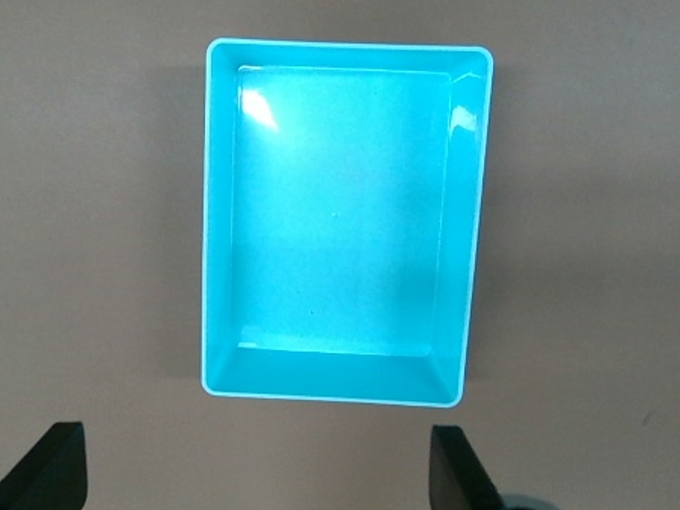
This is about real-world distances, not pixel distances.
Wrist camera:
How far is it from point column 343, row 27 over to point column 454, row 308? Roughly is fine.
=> 297 millimeters.
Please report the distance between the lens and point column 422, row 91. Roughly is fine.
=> 593 millimeters.
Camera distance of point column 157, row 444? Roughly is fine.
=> 660 millimeters.
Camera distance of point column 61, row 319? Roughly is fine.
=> 625 millimeters.
